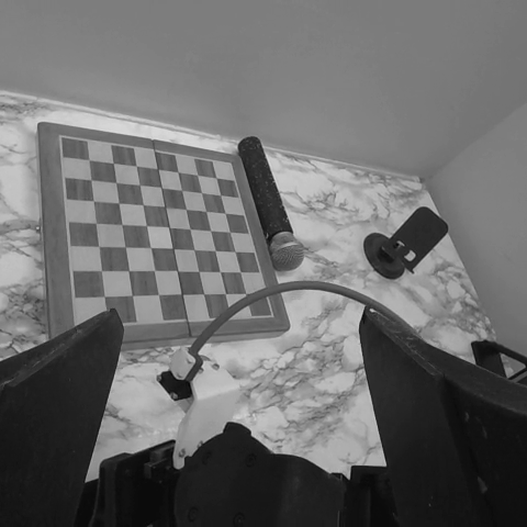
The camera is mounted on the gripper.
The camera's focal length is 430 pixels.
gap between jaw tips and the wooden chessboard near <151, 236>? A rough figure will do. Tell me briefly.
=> 395mm in a straight line.
